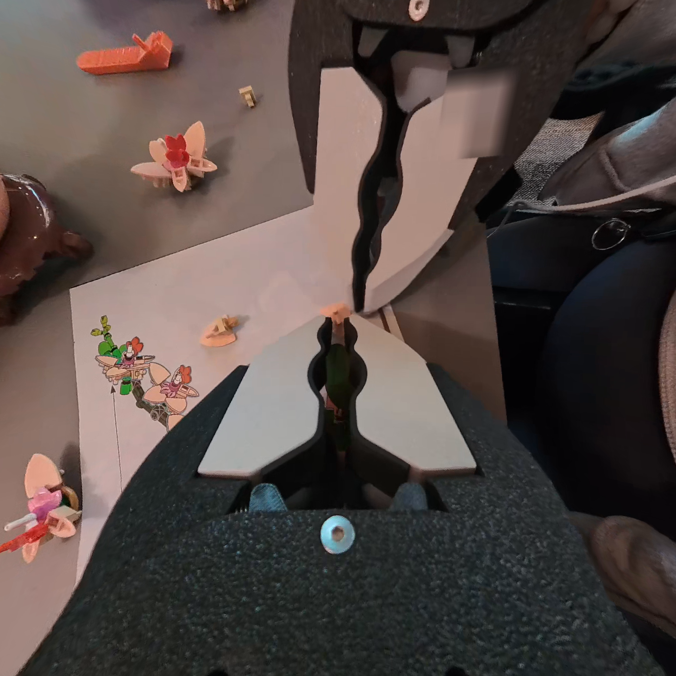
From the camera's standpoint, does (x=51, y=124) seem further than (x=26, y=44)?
No

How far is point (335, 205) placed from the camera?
11.8cm

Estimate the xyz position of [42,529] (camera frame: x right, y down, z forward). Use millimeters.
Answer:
(-129, 83, 124)

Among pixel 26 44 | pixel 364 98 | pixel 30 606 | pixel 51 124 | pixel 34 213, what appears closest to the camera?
pixel 364 98

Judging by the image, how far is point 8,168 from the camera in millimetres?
196

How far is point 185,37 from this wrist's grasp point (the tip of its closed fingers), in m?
0.247

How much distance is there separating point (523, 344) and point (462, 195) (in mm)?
190

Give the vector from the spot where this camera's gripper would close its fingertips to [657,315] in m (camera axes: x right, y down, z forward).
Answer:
(0.195, -0.005, 0.028)

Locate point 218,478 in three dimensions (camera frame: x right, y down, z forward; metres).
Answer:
(-0.027, 0.031, 0.063)

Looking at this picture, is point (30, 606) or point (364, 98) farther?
point (30, 606)

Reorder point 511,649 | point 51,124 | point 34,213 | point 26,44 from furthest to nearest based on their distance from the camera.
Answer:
point 26,44 → point 51,124 → point 34,213 → point 511,649

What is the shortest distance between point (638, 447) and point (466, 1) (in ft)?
0.755

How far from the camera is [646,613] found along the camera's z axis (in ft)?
0.491

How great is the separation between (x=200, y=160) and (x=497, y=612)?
8.62 inches

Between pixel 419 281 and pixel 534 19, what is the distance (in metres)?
0.094

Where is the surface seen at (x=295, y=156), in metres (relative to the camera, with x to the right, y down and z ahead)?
(-0.026, -0.113, 0.176)

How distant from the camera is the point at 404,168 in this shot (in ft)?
0.339

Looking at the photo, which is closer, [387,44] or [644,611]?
[387,44]

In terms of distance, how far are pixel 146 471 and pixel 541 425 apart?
261mm

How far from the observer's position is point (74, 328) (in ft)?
0.539

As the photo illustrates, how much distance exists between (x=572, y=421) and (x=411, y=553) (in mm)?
215

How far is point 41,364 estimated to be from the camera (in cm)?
16.1

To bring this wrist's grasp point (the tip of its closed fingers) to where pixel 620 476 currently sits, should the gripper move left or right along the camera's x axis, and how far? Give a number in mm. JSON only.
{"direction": "right", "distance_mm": 175}

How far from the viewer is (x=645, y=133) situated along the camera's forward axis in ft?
0.716

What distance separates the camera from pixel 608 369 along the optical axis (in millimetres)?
183

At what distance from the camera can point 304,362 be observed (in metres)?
0.096

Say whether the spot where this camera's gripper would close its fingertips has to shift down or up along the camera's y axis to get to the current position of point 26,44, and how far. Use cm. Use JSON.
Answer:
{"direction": "up", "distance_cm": 22.2}
